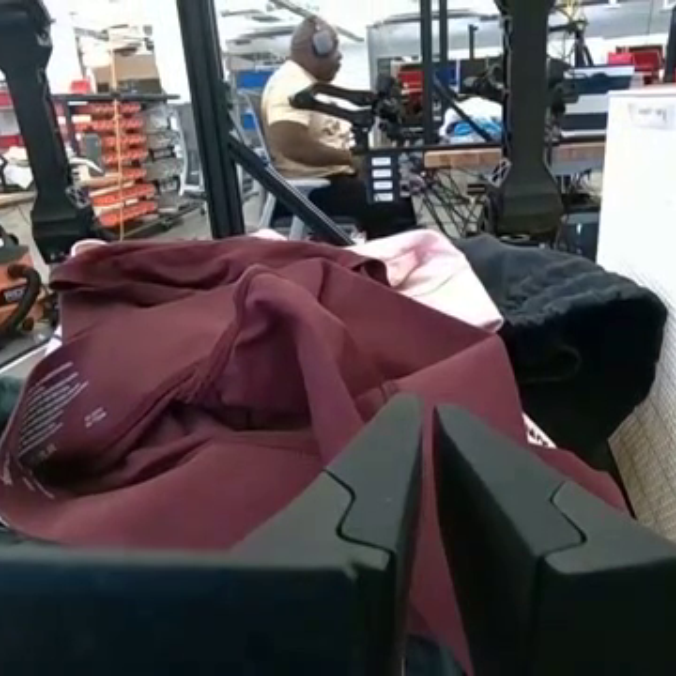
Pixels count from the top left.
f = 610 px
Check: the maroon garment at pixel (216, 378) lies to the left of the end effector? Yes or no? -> Yes
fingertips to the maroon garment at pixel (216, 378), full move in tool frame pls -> Left 6.2 cm, down 3.2 cm, forward 9.9 cm
